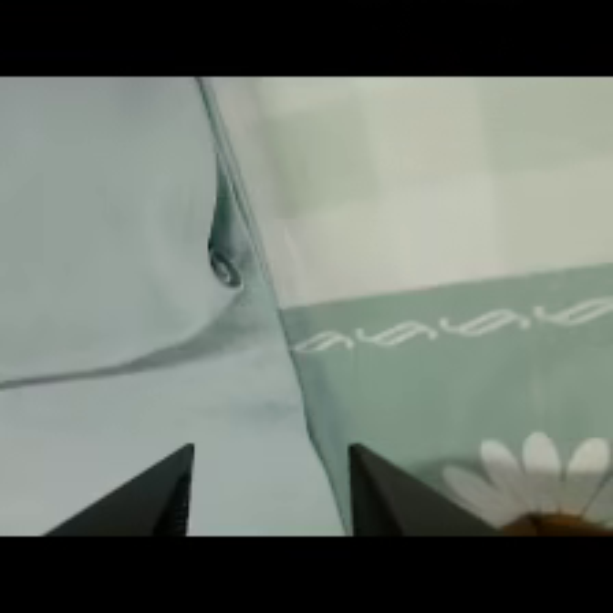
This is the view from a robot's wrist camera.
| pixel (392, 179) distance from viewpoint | 24 centimetres |
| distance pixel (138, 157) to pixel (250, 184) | 5 centimetres |
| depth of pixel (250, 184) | 26 centimetres |
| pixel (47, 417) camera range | 36 centimetres |
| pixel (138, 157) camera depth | 27 centimetres |
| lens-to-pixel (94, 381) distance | 34 centimetres |
